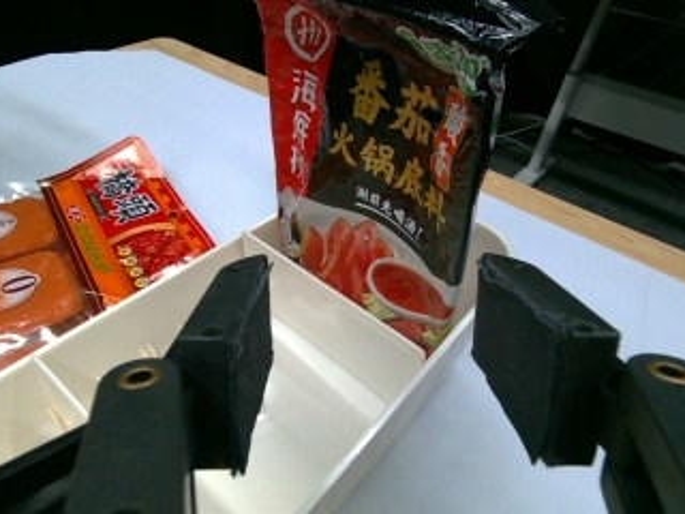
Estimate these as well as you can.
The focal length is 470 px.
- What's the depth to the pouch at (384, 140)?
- ~19 cm
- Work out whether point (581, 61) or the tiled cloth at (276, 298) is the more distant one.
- No tiled cloth in view, so I can't say.
